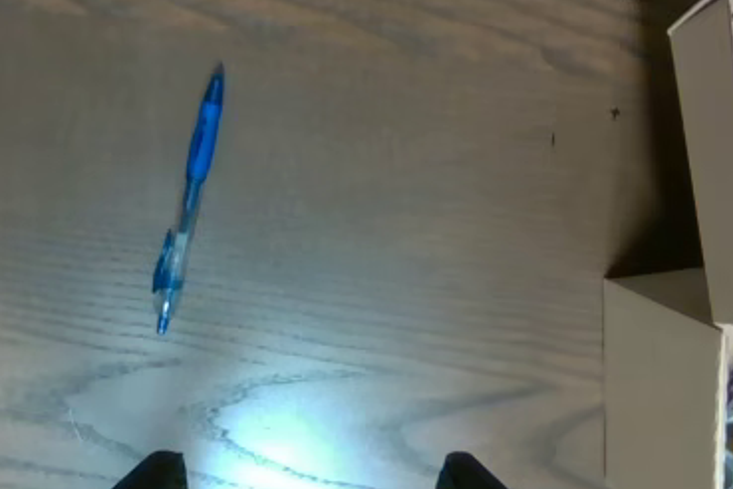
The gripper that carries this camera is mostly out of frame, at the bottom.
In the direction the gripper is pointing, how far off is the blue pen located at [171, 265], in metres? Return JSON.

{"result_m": 0.244}

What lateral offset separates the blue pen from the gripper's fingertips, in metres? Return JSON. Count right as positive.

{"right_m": -0.073}

